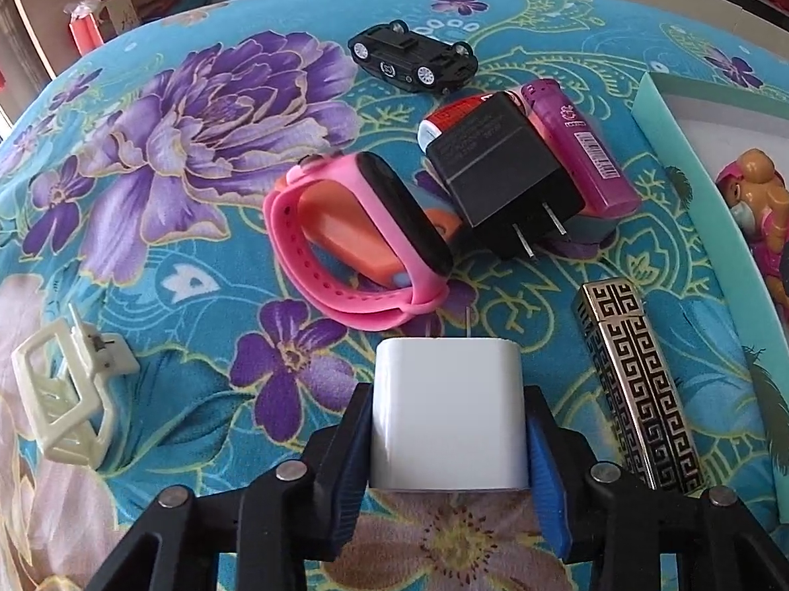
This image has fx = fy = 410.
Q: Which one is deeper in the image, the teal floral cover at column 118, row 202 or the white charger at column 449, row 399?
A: teal floral cover
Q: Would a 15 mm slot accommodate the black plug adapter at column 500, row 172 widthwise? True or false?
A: false
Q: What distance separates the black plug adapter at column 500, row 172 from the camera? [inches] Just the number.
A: 5.2
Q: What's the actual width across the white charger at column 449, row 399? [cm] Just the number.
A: 4.0
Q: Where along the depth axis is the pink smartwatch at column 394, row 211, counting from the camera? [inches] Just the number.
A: 4.4
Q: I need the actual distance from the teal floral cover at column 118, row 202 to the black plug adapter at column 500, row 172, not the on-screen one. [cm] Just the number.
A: 19.6
